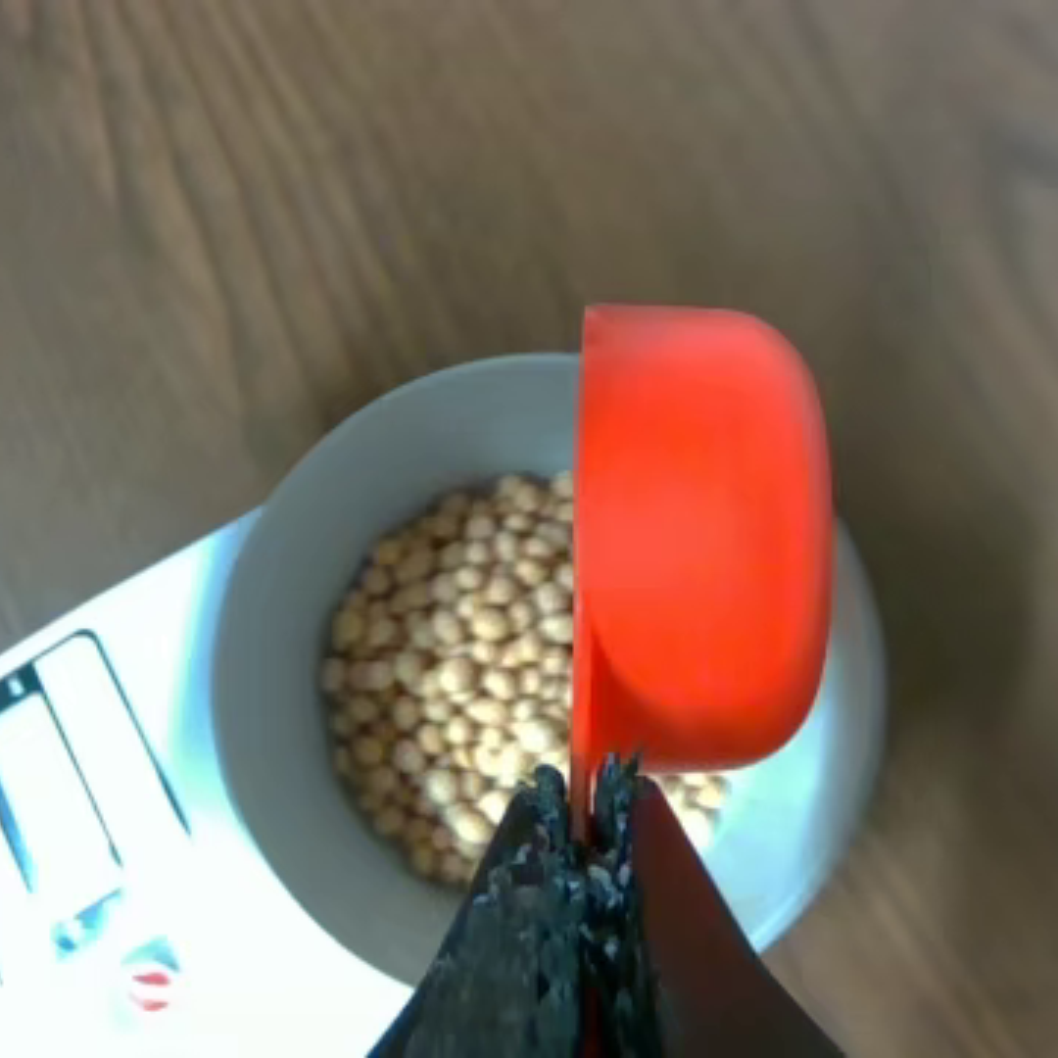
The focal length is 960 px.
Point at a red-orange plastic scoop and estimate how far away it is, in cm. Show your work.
Pixel: (700, 459)
Opposite edges: (698, 768), (708, 309)
Apparent span = √((708 - 698)² + (768 - 309)²) = 459 px
Physical span ≈ 5.6 cm
Depth = focal length × physical span / apparent span = 960 × 5.6 / 459 = 11.7 cm
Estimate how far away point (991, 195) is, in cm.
29.6
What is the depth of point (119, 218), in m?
0.293
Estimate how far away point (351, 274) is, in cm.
28.8
